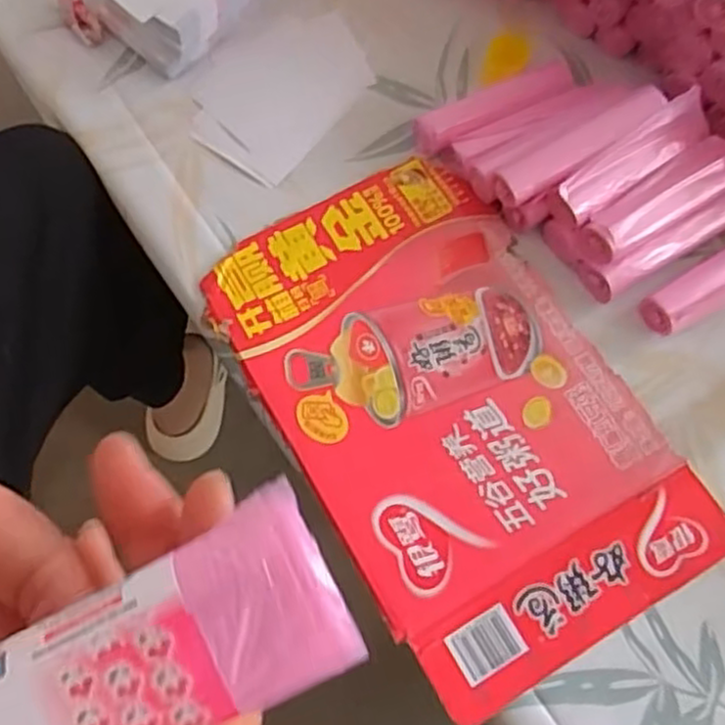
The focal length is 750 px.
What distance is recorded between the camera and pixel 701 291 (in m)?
0.488

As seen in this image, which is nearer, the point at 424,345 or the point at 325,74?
the point at 424,345

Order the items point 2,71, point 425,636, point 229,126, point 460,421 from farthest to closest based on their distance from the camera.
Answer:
point 2,71
point 229,126
point 460,421
point 425,636

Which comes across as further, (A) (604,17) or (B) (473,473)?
(A) (604,17)

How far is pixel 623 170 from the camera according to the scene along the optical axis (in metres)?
0.485

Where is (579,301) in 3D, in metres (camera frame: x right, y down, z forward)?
(0.142, -0.040, 0.501)

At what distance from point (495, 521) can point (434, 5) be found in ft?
1.282

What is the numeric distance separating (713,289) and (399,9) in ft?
1.025

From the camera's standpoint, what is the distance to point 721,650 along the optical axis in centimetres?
44.0

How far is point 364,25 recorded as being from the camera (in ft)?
1.870

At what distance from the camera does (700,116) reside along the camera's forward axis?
0.491m

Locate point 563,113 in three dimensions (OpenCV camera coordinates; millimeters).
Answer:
(137, -171, 513)

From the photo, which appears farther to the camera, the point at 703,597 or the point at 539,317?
the point at 539,317

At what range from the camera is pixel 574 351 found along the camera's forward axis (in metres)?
0.489

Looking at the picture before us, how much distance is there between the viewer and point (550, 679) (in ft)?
1.411

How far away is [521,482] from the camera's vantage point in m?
0.464

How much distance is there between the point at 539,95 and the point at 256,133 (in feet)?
0.665

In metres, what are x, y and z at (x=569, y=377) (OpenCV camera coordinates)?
(0.130, 0.009, 0.484)

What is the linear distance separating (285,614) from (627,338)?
1.341 ft

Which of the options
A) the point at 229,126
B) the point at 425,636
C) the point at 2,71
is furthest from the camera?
the point at 2,71

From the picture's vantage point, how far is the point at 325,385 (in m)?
0.474

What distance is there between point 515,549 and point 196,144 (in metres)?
0.348

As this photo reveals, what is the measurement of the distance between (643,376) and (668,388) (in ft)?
0.056
